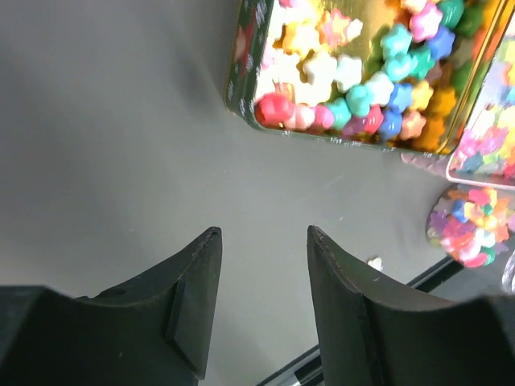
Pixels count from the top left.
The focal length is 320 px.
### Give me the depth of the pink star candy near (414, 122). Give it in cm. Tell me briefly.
The camera is separated from the pink star candy near (414, 122) by 25.2 cm.

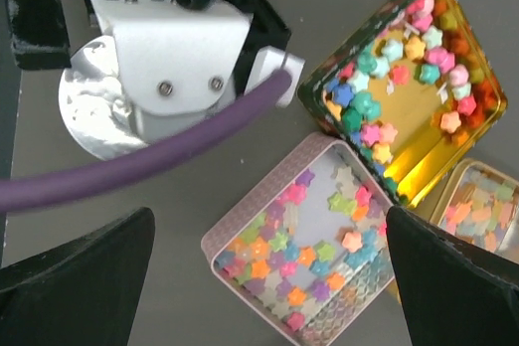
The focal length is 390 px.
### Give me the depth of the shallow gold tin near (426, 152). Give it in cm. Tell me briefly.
The camera is separated from the shallow gold tin near (426, 152) by 45.6 cm.

